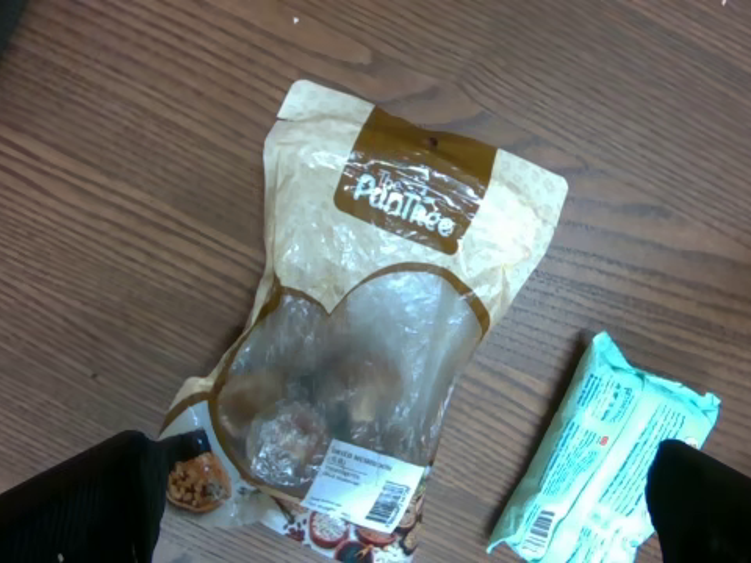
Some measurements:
The mint-green packet at (576,518) would end up on which side, left or right, if the picture were turned through 360°?
right
With y measured upward from the image's bottom edge, is the y of the mint-green packet at (576,518) greater than the y of the snack pouch at (412,213)?
no
For a vector drawn from the snack pouch at (412,213) to the mint-green packet at (576,518) in image coordinates, does its horizontal component point left or right?
right
